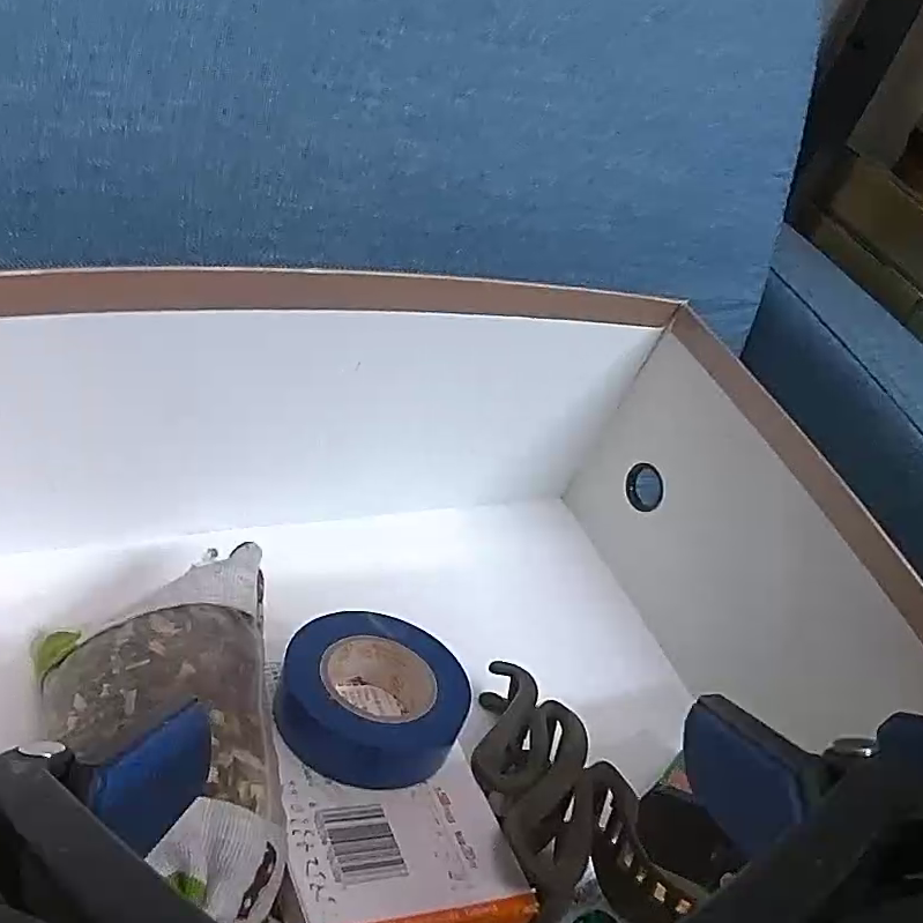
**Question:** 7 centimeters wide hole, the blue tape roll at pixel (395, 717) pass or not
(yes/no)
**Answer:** yes

